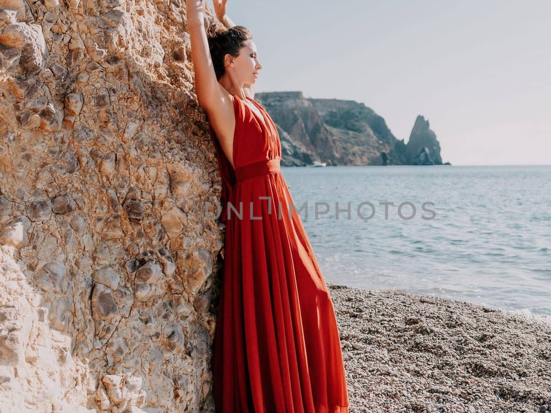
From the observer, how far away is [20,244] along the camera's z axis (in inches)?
89.6

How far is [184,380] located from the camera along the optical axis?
2.81m

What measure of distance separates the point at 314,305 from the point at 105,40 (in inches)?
78.7

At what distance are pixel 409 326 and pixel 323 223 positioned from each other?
42.9 feet

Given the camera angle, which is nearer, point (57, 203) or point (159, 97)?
point (57, 203)

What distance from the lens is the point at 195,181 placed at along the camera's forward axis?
2.99 metres

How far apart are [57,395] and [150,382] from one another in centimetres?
54

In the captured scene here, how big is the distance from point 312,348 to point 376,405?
0.89 meters

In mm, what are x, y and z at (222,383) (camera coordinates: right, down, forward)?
(-321, 1087, 2984)

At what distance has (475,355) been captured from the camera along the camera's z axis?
14.7 ft

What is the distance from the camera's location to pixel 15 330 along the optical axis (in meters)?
2.06

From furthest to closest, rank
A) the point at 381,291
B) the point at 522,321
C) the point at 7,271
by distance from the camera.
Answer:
the point at 381,291, the point at 522,321, the point at 7,271

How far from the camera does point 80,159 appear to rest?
2.65 metres

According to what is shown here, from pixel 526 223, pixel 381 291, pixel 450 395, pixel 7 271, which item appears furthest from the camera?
pixel 526 223

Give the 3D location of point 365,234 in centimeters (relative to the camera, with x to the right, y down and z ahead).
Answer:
(293, 90, 1540)

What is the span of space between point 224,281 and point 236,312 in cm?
21

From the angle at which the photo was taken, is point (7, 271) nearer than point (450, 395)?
Yes

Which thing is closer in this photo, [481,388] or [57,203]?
[57,203]

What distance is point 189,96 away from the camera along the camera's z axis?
3190 millimetres

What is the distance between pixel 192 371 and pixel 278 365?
1.66ft

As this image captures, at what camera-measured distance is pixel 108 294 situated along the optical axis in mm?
2560

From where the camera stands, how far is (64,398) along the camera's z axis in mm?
2239

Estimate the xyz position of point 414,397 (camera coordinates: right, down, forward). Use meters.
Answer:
(1.09, 1.50, 3.69)
